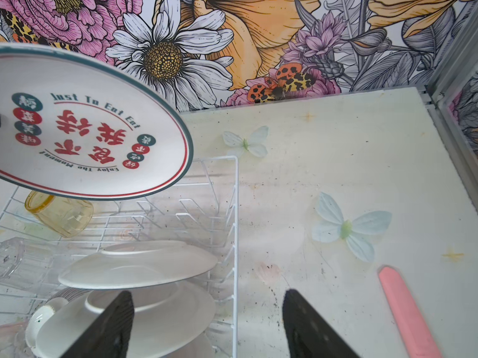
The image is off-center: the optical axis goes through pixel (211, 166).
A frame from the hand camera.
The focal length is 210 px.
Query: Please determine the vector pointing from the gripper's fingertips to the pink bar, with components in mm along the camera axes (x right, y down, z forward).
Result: 246, 74, 183
